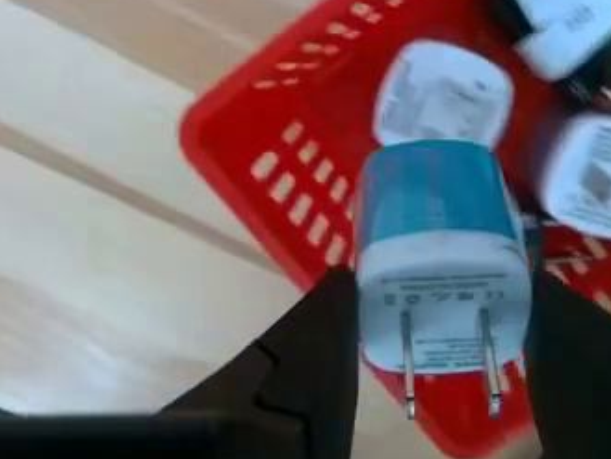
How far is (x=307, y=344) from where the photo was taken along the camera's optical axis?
3.01 inches

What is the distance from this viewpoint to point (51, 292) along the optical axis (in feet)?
0.717

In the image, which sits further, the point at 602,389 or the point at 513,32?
the point at 513,32

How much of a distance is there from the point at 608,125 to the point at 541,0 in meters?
0.034

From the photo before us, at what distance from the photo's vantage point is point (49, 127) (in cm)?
19.6

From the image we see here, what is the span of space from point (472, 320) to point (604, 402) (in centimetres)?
3.1

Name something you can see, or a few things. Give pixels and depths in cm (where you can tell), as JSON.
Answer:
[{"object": "blue-and-white plug adapter", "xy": [431, 218], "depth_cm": 9.8}, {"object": "red basket", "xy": [331, 179]}]

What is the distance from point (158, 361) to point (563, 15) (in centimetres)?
17.3

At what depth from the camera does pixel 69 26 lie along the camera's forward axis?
0.184 metres

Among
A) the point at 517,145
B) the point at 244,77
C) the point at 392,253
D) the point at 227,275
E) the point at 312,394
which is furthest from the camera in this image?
the point at 227,275

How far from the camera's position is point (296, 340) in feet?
0.256

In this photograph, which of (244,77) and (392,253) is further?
(244,77)

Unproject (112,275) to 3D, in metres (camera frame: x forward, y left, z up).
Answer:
(0.213, 0.063, -0.015)

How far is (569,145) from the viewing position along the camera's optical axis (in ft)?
0.461

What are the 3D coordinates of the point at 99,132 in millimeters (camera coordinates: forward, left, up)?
(195, 63, 30)

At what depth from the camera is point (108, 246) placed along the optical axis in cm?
20.9

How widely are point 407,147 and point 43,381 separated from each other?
0.584ft

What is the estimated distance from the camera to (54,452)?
0.126ft
